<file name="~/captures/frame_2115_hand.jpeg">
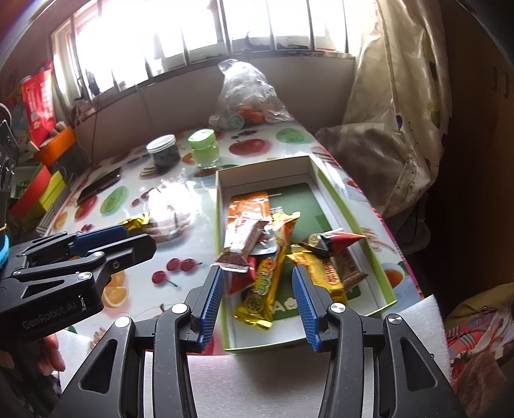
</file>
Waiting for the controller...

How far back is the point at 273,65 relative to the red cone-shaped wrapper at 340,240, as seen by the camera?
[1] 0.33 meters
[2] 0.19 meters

1

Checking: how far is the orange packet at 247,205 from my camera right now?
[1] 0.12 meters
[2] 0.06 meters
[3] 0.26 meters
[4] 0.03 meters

3

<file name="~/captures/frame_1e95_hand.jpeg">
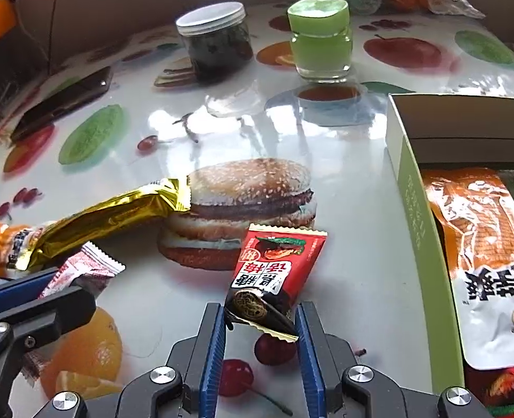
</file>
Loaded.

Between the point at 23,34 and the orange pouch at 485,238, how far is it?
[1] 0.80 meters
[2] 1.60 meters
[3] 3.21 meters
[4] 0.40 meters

1

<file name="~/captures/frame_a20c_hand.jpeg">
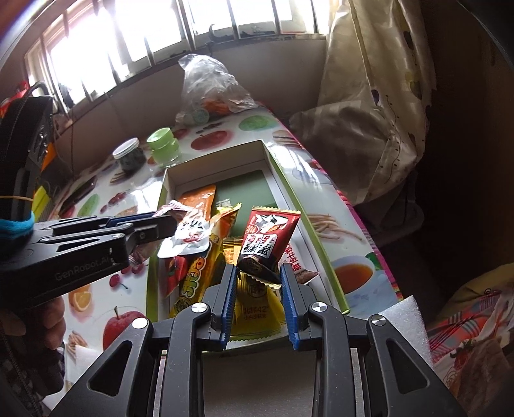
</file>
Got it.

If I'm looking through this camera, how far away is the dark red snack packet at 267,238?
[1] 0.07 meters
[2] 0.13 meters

2

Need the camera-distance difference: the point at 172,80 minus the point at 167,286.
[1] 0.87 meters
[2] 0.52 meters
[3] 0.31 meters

3

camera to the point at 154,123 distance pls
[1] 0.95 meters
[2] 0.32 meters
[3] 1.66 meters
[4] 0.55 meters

4

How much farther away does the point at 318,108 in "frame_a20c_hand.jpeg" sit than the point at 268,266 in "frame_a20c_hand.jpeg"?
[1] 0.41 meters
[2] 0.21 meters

1

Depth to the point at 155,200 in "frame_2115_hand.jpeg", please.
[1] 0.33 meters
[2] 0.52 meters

1

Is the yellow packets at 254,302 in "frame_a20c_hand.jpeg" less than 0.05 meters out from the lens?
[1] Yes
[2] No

2

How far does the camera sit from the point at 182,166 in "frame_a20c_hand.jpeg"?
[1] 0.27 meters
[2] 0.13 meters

1

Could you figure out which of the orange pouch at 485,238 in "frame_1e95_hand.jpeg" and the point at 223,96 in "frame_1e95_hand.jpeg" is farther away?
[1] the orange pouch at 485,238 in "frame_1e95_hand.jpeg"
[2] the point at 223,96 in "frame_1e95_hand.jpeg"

2

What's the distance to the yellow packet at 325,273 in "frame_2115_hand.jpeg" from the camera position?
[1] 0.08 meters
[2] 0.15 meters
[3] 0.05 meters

2

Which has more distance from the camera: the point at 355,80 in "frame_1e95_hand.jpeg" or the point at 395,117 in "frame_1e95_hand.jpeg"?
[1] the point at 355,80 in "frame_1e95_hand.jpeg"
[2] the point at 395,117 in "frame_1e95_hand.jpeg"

1

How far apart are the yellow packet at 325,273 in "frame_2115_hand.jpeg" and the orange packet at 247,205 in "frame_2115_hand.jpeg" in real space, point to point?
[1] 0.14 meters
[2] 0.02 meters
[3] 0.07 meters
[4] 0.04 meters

1

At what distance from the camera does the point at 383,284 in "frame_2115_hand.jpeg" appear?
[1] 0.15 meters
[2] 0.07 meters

1

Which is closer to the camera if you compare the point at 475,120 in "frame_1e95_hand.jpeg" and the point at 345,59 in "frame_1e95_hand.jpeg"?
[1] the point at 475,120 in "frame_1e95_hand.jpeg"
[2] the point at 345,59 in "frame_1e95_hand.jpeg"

1

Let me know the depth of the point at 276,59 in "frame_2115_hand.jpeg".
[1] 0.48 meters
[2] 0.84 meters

1

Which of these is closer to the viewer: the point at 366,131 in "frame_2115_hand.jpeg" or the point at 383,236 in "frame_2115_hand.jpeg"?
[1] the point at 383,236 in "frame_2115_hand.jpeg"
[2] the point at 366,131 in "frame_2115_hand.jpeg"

1

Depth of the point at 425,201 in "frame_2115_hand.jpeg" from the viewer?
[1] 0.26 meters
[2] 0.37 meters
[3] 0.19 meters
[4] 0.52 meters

4

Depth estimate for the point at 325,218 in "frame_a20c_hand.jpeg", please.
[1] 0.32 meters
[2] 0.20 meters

2

